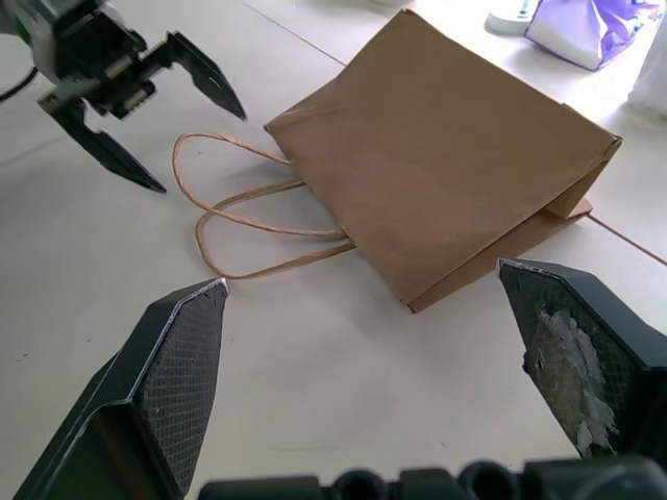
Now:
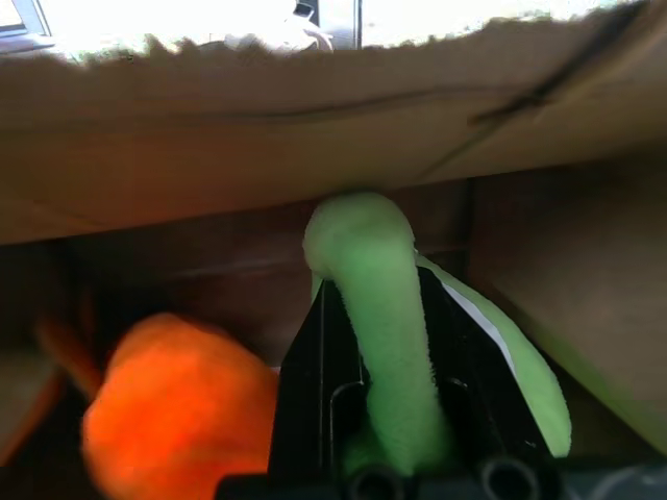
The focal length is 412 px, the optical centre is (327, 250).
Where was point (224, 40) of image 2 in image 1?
out of view
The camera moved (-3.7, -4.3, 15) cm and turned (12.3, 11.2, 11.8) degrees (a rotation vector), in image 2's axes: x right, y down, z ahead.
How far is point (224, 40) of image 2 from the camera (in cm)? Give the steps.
In image 1: out of view, so can't triangulate
Depth by eye ≈ 5.4 cm
